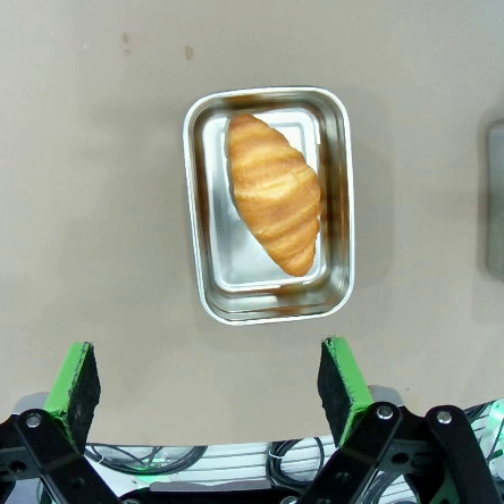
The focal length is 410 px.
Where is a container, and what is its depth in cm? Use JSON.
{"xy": [244, 288], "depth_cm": 38.5}
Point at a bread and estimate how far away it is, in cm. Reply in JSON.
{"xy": [277, 192], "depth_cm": 31.4}
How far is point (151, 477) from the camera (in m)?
0.593
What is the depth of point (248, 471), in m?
0.601
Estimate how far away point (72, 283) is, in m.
0.392
